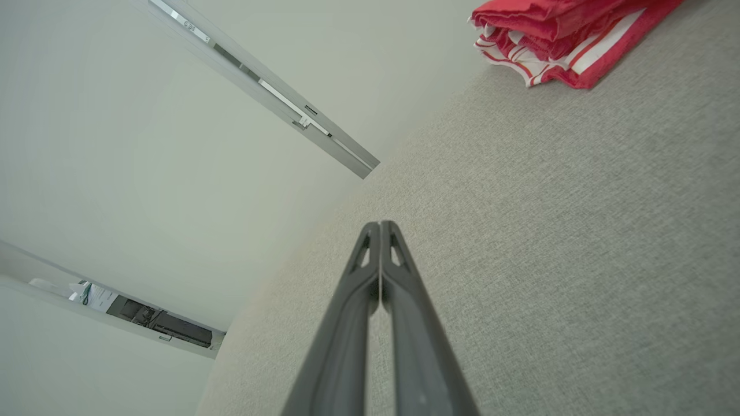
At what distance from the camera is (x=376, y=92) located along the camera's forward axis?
28.60 inches

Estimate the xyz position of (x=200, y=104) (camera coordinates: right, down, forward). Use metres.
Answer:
(-0.435, -0.263, 0.727)

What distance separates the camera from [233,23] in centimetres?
63.0

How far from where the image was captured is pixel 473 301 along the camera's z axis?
0.202 metres

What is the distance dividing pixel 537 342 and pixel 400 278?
13.5 cm

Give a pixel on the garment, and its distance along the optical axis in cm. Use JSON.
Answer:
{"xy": [567, 35], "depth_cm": 20.9}

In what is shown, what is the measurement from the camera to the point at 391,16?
0.633 m

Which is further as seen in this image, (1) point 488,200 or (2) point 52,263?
(2) point 52,263

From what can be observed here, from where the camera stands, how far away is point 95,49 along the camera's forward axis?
0.644 m

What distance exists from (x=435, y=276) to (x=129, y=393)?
106.8 centimetres

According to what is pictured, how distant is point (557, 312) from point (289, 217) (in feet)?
2.827

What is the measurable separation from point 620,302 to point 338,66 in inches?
27.62

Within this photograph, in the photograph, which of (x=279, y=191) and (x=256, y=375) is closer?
(x=256, y=375)

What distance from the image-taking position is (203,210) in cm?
90.7

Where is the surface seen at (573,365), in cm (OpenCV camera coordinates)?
(10.6, 8.3, 14.5)

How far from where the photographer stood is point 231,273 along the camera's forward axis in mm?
1076

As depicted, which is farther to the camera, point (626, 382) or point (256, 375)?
point (256, 375)

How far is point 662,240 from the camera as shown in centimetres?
14.0
